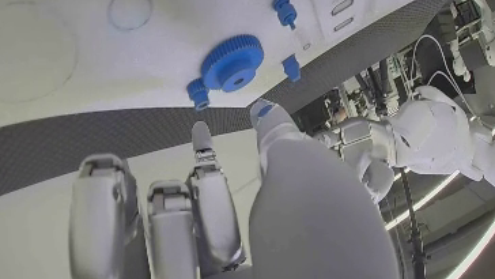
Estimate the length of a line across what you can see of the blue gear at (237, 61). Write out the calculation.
Real span ≈ 5.4 cm
Edges: (203, 79), (261, 50)
Span in the image = √((261 - 203)² + (79 - 50)²) = 65 px
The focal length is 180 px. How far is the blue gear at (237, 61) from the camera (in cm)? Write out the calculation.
Distance = focal length × real span / span in the image = 180 × 5.4 / 65 = 15.0 cm
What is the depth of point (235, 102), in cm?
27.9
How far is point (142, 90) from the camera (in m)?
0.133
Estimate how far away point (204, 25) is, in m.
0.108
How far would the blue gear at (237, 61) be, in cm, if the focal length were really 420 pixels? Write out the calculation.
Distance = focal length × real span / span in the image = 420 × 5.4 / 65 = 34.9 cm
